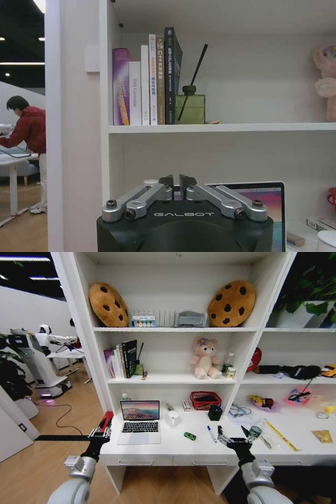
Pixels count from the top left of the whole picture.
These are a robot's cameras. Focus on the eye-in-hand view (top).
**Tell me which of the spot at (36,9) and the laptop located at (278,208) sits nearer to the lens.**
laptop located at (278,208)

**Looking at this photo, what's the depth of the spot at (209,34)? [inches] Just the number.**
30.4

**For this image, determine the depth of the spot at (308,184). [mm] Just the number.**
784

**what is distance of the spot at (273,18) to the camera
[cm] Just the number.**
66.9

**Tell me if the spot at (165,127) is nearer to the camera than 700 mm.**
yes

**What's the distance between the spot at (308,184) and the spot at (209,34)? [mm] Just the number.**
643

